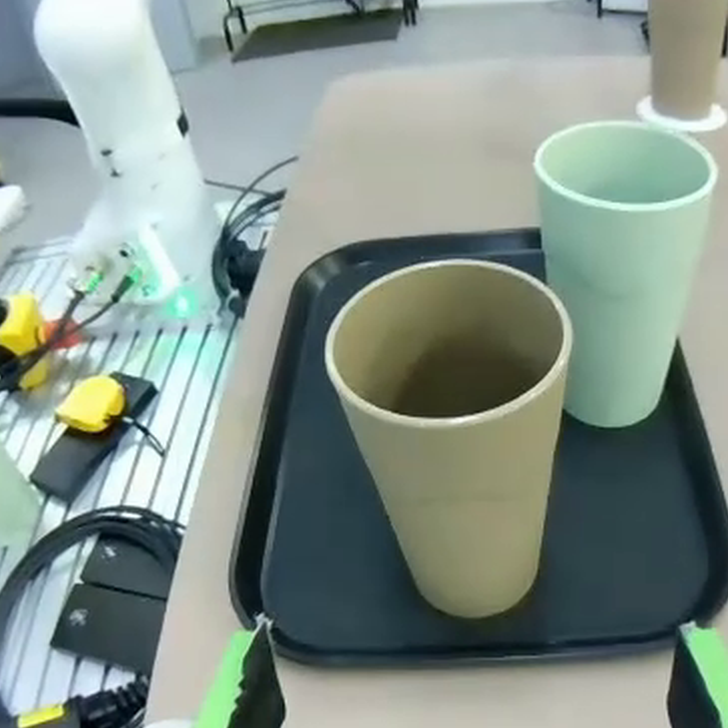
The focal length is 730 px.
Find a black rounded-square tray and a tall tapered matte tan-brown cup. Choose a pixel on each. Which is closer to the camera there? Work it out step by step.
Black rounded-square tray: pixel (640, 544), depth ≈ 36.8 cm
Tall tapered matte tan-brown cup: pixel (448, 353), depth ≈ 30.5 cm
Compare the depths: 30.5 < 36.8
Answer: tall tapered matte tan-brown cup
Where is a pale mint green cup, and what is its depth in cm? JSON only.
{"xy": [626, 187], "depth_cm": 36.5}
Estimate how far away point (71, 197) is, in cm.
249.2
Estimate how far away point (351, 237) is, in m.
0.579
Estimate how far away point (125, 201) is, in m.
0.694
